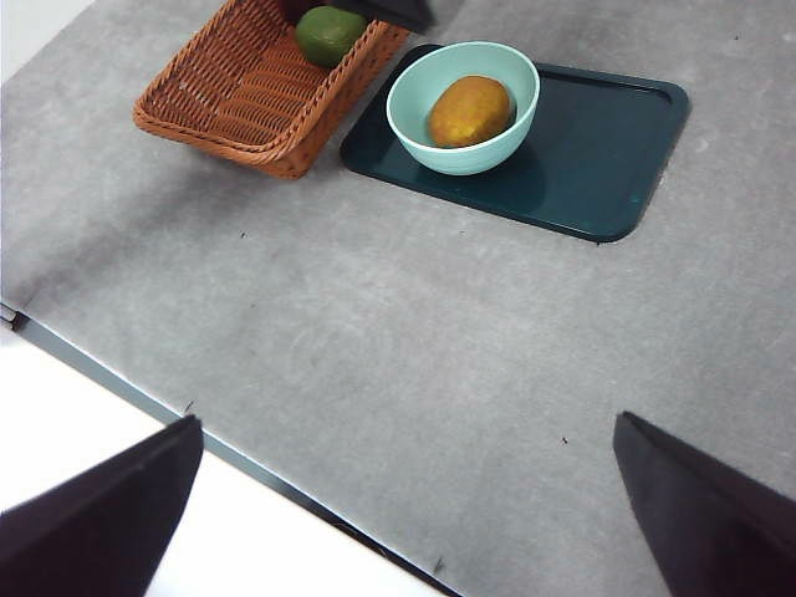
[request] From this photo, how wide is the round mint-green ceramic bowl?
A) 0.119 metres
B) 0.060 metres
[reply] A
[request] Depth estimate for the fruit at <470, 112>, please.
A) 0.256 metres
B) 0.441 metres
[reply] B
[request] what depth is the dark rectangular plate at
A) 0.441 metres
B) 0.273 metres
C) 0.711 metres
[reply] A
